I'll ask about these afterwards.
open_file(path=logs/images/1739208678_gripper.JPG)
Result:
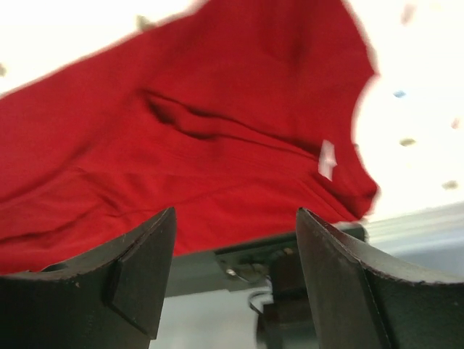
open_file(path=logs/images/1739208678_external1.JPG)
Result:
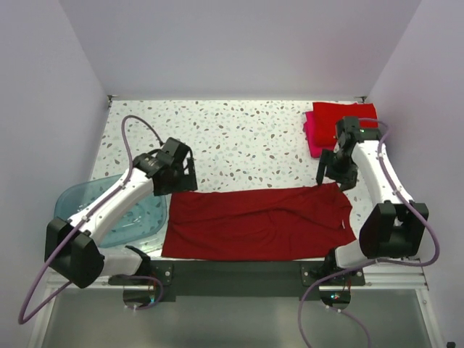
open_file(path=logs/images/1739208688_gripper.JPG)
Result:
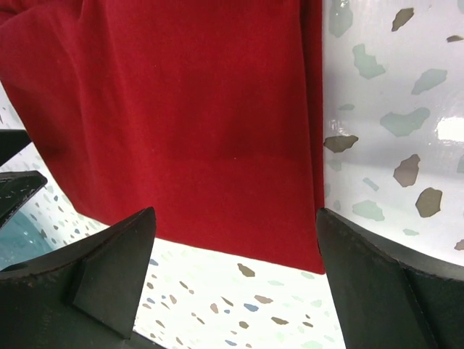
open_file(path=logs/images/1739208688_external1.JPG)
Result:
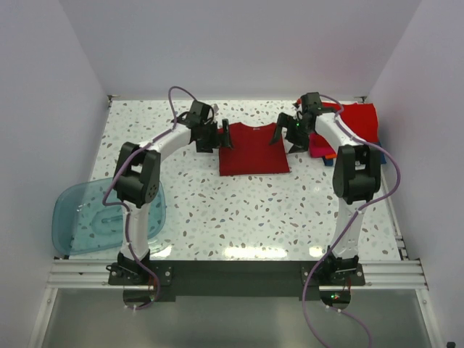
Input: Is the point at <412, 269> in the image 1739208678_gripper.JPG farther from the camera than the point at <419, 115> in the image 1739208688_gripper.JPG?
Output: No.
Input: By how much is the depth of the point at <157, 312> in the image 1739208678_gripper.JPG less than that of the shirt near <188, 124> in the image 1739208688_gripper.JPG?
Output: 7.0 centimetres.
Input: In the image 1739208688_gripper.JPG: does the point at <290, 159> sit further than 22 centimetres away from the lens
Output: No.
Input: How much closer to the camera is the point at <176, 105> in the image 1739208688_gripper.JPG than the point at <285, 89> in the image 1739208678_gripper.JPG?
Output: 5.5 centimetres.
